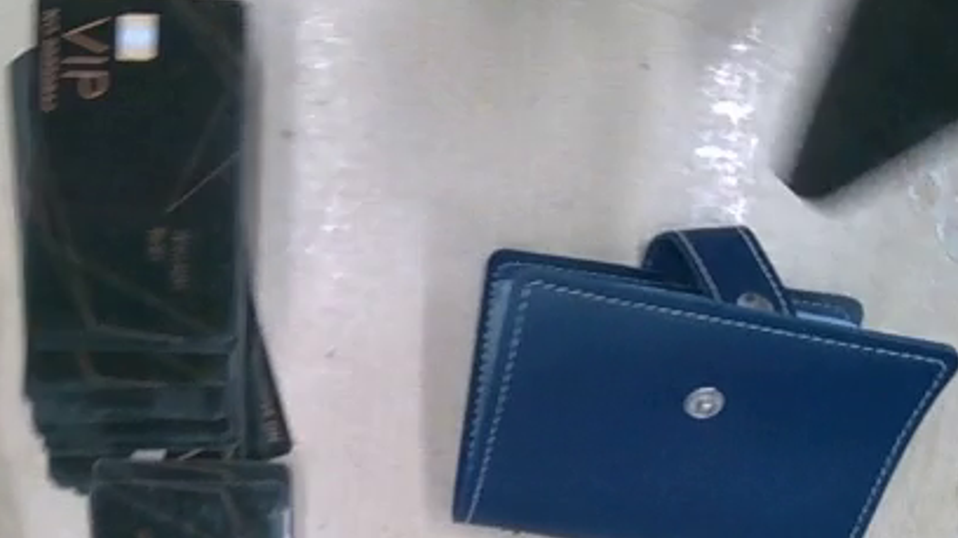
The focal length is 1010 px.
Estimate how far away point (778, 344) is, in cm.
23.2
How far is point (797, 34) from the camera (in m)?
0.273
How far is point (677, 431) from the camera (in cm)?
24.6
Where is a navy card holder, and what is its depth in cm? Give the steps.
Location: (696, 412)
Edges: (478, 357), (919, 423)
Size in the image = √((919 - 478)² + (423 - 357)²) = 446 px
Real size ≈ 10.5 cm
Depth = focal length · real size / size in the image = 1010 · 10.5 / 446 = 23.8 cm
